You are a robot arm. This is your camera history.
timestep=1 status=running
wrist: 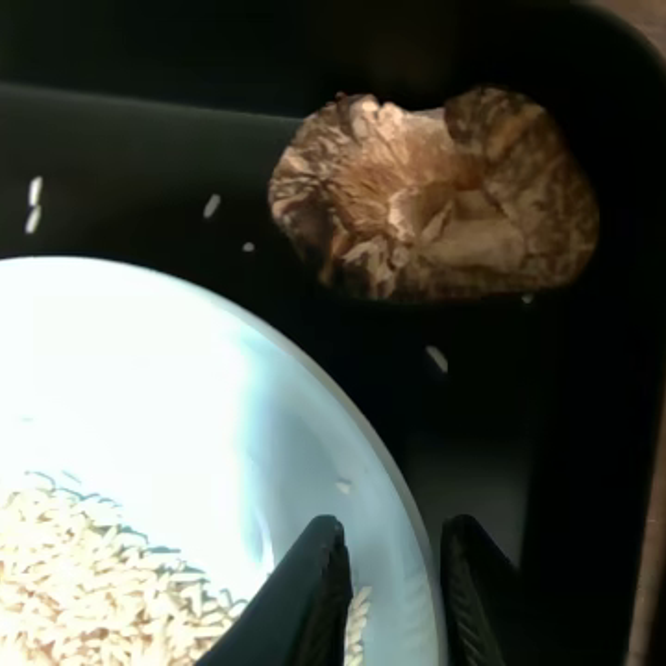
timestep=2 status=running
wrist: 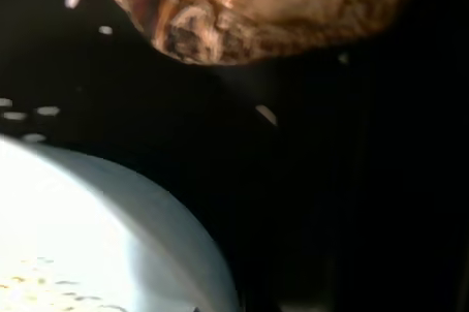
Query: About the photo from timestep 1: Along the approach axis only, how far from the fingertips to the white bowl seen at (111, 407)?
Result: approximately 2.5 cm
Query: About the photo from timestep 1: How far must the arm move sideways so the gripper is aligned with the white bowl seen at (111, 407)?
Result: left 5.3 cm
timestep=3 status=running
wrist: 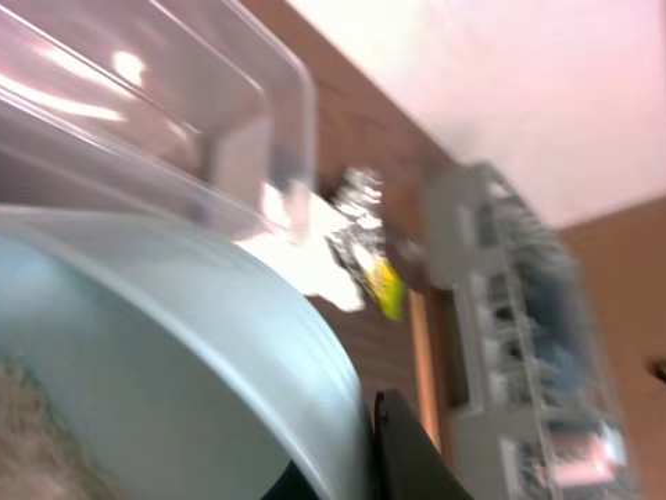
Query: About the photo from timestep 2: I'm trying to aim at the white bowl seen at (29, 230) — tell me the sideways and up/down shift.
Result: left 6.3 cm, up 1.3 cm
